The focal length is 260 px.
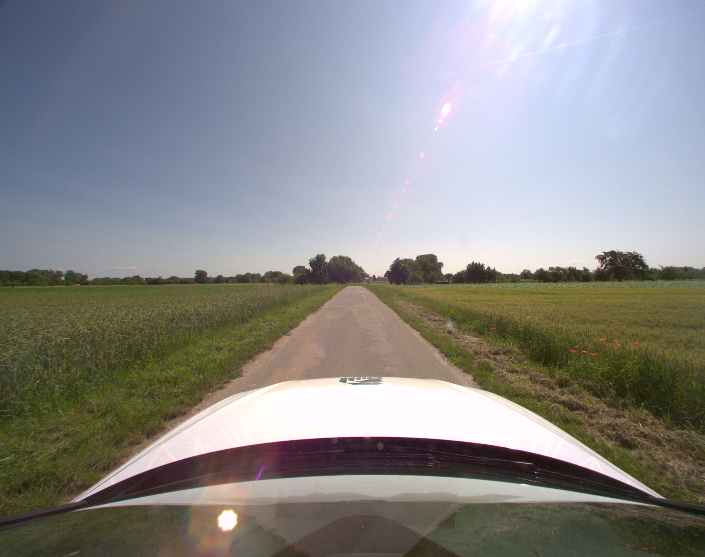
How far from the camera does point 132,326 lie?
17.6ft

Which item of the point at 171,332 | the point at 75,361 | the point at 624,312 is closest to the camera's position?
the point at 75,361

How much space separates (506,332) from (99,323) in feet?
30.0

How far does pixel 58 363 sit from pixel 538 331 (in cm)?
791

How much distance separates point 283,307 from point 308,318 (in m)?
2.87

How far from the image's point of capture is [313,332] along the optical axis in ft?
25.1

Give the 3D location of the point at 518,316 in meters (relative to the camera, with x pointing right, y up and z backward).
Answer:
(4.18, -1.01, -6.86)

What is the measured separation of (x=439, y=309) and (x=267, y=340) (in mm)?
6829

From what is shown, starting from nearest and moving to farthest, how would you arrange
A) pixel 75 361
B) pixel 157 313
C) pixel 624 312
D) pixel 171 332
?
pixel 75 361
pixel 171 332
pixel 157 313
pixel 624 312

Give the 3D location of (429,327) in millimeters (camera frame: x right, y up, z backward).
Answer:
(2068, -1425, -7562)

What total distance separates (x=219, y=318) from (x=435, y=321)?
673 cm

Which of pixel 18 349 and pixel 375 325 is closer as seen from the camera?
pixel 18 349

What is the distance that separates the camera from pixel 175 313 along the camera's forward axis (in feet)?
22.3

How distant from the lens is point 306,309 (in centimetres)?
1196

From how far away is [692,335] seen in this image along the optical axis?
5207mm

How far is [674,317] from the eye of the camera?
8.10 metres

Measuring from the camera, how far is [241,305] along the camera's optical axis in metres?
10.1

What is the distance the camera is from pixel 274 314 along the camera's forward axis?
34.0ft

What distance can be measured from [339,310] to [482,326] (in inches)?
279

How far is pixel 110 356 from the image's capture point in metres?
4.36

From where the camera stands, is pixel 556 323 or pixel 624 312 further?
pixel 624 312

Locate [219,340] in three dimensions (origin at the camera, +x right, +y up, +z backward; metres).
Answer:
(-2.93, -1.34, -5.60)

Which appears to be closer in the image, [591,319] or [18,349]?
[18,349]
